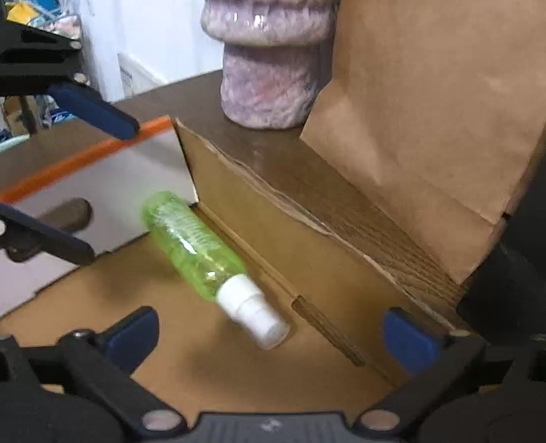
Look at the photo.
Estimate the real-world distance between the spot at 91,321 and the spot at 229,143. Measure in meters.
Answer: 0.216
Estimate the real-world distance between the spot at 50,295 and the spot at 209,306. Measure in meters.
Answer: 0.114
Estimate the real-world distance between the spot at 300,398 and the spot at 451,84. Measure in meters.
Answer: 0.207
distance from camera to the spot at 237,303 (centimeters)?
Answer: 19.6
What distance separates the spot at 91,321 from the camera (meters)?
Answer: 0.209
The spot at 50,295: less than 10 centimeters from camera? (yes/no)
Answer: No.
